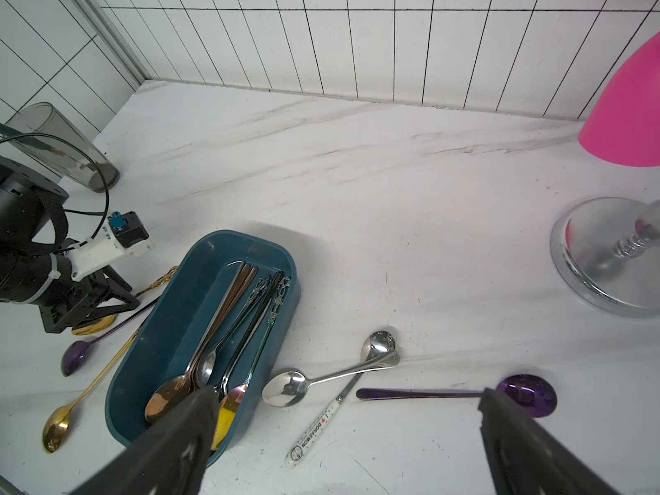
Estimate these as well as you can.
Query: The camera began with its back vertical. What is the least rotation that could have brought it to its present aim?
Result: 60°
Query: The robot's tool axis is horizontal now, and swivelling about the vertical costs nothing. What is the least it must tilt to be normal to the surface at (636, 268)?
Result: 88°
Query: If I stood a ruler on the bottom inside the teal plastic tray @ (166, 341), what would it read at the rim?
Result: 6 cm
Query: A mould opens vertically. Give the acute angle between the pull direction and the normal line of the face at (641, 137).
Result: 77°
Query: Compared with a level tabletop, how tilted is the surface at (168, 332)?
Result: 83°
